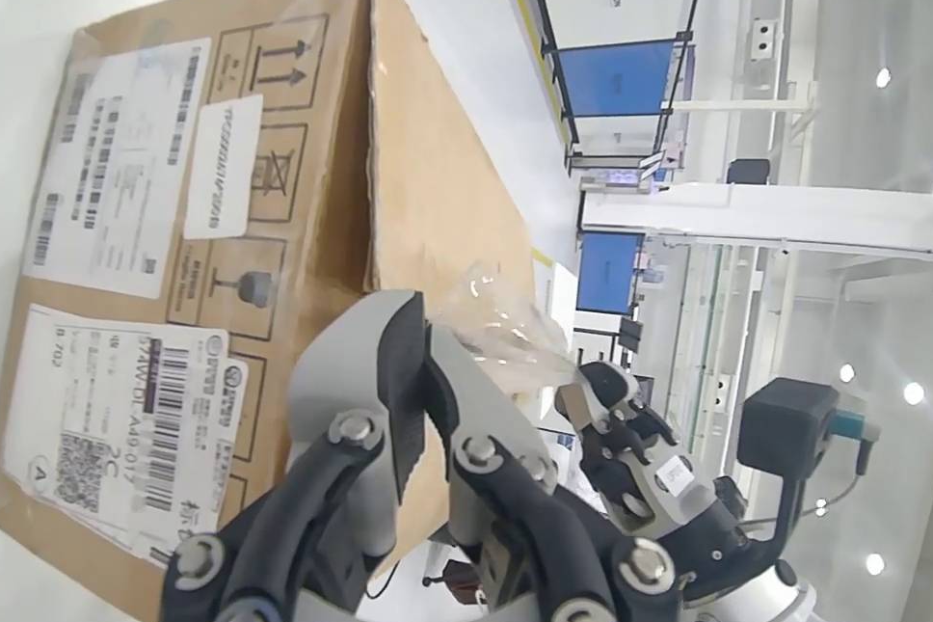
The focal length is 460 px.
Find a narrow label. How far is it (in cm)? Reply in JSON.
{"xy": [228, 167], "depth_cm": 15.7}
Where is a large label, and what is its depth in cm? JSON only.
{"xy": [116, 154], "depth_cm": 18.3}
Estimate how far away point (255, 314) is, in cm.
14.6
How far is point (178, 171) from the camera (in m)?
0.17
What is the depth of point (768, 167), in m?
5.21
